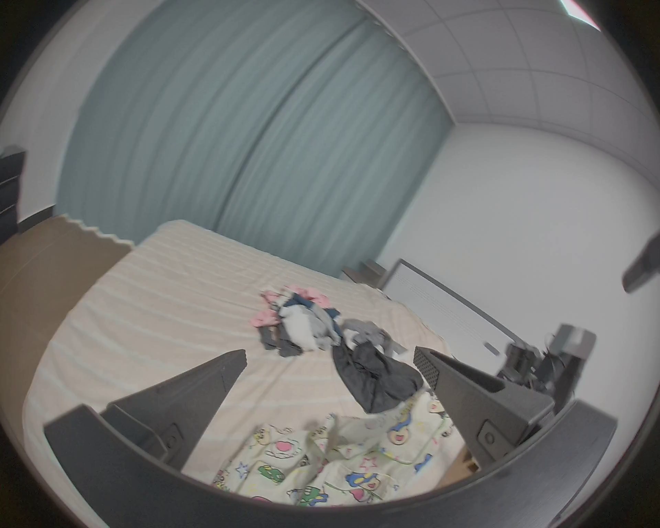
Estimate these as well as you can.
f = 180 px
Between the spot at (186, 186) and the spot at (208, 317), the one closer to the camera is the spot at (208, 317).
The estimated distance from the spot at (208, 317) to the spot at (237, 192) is 103.1 cm.
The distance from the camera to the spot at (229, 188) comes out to 114.4 cm.
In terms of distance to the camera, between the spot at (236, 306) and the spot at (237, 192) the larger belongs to the spot at (237, 192).
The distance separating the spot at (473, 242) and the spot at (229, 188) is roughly 207.7 cm.
